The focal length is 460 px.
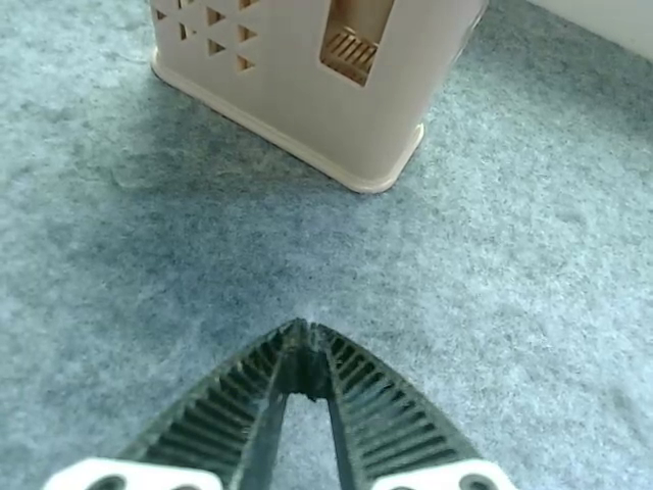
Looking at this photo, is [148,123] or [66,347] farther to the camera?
[148,123]

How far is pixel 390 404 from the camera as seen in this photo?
0.319 ft

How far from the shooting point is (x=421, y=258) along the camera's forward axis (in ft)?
0.718

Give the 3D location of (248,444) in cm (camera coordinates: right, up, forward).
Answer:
(-1.6, -3.7, 8.5)

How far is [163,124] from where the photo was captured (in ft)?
0.734

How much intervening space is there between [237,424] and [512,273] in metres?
0.176

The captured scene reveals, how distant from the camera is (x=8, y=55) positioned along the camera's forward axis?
0.221 meters

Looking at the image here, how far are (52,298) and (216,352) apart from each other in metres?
0.063

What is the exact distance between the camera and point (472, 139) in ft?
0.898

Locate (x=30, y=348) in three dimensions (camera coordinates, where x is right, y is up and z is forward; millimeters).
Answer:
(-107, -36, 160)

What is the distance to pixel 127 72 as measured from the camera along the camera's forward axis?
0.235 metres

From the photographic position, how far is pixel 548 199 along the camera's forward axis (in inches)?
10.33

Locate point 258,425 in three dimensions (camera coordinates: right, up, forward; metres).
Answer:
(-0.015, -0.035, 0.089)

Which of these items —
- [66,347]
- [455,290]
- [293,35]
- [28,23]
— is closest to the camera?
[66,347]

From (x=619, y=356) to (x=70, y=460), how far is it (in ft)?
0.756

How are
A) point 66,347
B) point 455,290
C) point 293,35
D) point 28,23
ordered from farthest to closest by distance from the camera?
1. point 28,23
2. point 455,290
3. point 293,35
4. point 66,347

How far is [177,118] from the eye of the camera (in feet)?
0.746

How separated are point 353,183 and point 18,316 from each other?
0.490ft

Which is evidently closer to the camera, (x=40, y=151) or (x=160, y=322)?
(x=160, y=322)

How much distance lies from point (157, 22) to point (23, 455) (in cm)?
18.7

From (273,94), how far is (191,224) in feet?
0.240

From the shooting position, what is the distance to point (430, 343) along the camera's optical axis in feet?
0.647

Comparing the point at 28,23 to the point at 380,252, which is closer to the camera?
the point at 380,252
